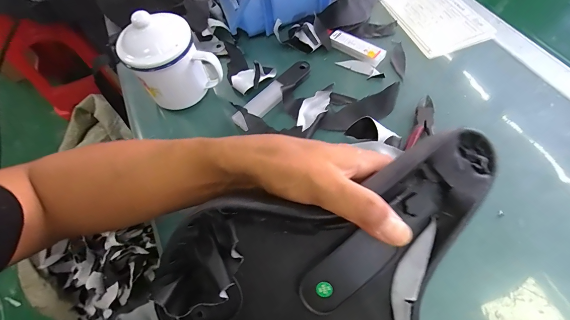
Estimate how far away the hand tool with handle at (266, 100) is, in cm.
37.7
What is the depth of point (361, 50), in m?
0.401
